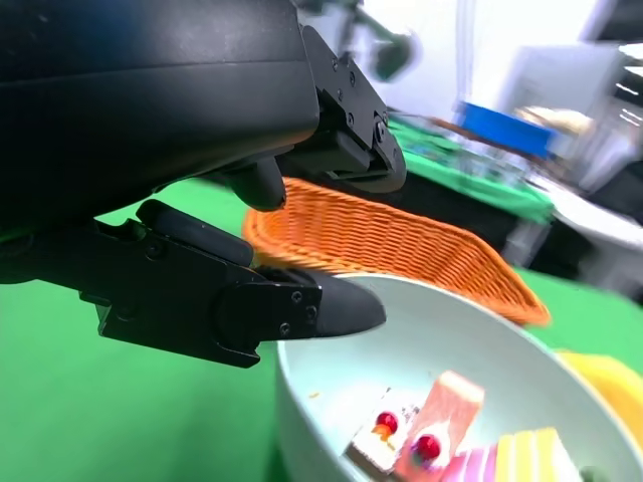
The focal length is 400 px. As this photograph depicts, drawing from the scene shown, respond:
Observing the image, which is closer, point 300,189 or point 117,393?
point 117,393

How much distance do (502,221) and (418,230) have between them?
0.62 metres

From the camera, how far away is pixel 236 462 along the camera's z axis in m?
0.21

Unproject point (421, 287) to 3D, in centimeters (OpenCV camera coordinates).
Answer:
(6.5, 3.2, 27.6)

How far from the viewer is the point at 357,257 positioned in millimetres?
444

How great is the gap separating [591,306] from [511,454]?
0.48 m

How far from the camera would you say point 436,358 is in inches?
11.04

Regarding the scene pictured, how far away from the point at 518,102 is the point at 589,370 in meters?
1.24

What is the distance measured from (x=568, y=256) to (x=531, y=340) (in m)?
1.20

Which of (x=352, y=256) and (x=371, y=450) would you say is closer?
(x=371, y=450)

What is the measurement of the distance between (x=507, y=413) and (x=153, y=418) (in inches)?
8.53

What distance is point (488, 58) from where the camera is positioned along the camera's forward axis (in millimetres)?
1653

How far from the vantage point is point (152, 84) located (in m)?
0.07

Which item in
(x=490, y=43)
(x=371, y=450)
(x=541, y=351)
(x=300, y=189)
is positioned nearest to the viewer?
(x=371, y=450)

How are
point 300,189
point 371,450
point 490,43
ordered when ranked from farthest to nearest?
point 490,43 → point 300,189 → point 371,450

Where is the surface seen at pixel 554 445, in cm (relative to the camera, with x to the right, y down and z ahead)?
(11.5, 10.4, 19.9)

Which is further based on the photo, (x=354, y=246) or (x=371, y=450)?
(x=354, y=246)

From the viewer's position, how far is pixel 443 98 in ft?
5.87

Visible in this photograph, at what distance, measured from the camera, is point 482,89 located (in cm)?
171.5

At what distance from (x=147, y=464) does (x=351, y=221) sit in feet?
0.99

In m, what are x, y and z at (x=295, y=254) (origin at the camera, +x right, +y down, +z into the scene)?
(-0.023, 0.009, 0.276)

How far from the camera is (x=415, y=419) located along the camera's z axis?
22.4cm

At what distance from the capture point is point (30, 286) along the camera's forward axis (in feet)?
0.93
